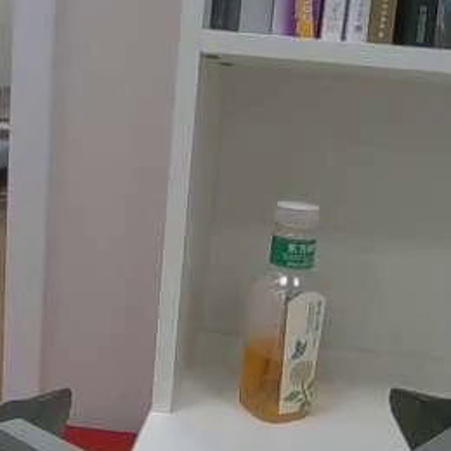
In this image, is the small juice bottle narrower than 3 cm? no
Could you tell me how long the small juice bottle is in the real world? roughly 20.5 cm
